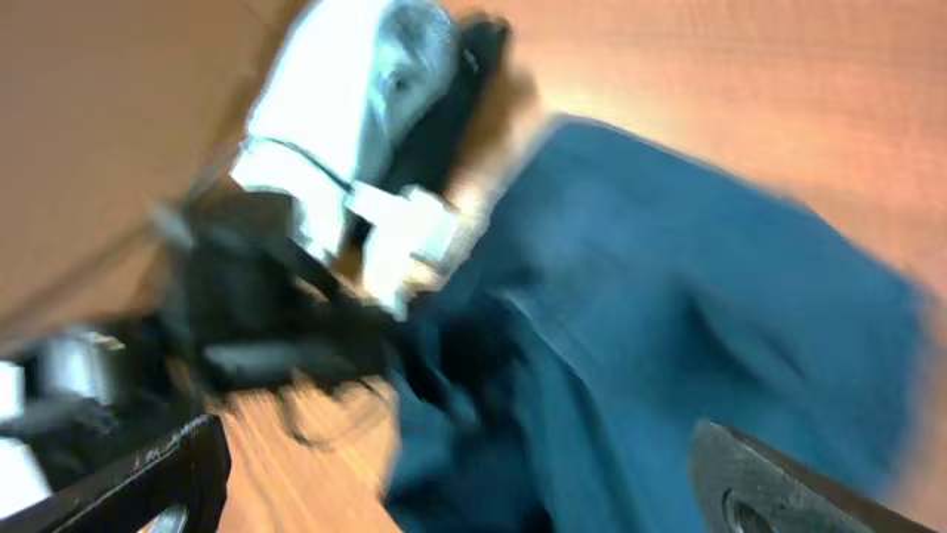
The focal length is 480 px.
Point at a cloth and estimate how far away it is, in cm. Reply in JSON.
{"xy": [659, 302], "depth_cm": 30.3}
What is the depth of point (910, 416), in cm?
24.1
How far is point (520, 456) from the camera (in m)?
0.322
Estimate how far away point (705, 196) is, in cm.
31.7
